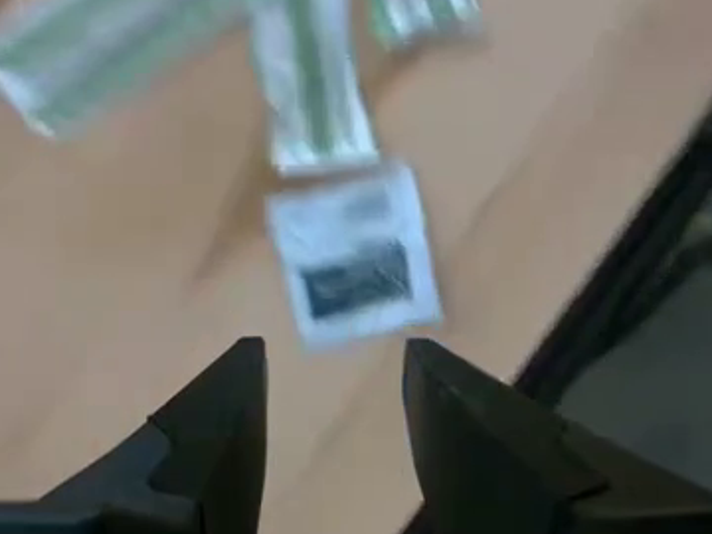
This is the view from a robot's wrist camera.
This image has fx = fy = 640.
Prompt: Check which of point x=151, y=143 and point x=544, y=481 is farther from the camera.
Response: Point x=151, y=143.

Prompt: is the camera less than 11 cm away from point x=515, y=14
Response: No.

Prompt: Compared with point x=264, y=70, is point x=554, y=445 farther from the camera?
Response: No.

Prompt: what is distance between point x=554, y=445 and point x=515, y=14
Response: 19.3 cm.

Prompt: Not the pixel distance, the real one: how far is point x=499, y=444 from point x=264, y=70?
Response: 16.7 cm.

